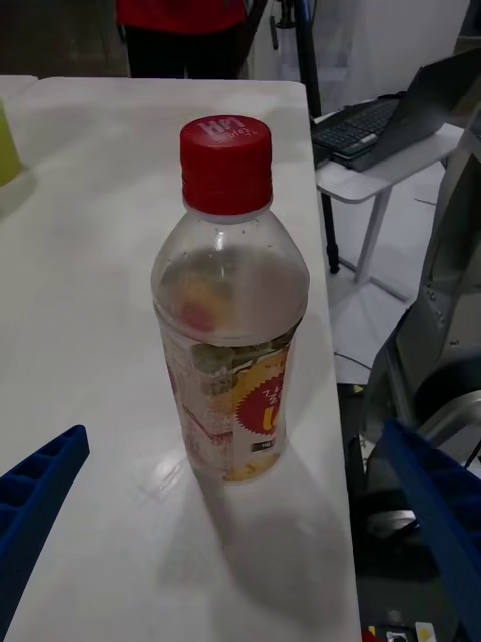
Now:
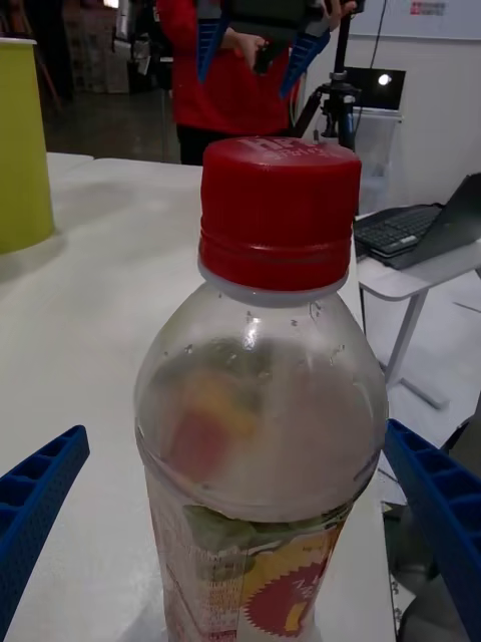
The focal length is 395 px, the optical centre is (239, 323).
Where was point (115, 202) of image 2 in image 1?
[74, 128]
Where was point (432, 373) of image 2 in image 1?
[399, 269]
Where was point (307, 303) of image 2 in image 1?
[249, 219]
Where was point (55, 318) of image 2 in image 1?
[47, 252]
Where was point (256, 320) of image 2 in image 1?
[221, 232]
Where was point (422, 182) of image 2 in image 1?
[387, 69]
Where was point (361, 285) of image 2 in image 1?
[323, 191]
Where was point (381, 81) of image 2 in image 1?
out of view
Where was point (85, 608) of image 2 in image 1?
[128, 453]
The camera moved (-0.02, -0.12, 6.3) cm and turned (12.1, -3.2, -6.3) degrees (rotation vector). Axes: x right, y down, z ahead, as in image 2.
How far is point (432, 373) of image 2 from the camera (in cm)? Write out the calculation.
Match in image 1: (399, 269)
Lens distortion: small
Corrected for the turn = (399, 269) rotated by (-12.1, 3.2, 6.3) degrees = (425, 372)
Parallax in x = 425 − 432 = -7 px, too small to triangulate
Depth by eye ≈ 159.8 cm
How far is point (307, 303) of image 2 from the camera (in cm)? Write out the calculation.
Match in image 1: (249, 219)
Lens distortion: small
Corrected for the turn = (249, 219) rotated by (-12.1, 3.2, 6.3) degrees = (277, 307)
Parallax in x = 277 − 307 = -30 px
Pixels from centre = 277 − 239 = 38 px
Depth = (focal length × move right − pixels from centre × move ahead) ÷ parallax = (395 × (-0.02) − 38 × 6.3) ÷ (-30) = (-7.9 − 239.4) ÷ (-30) = -247.3 ÷ (-30) = 8.2 cm
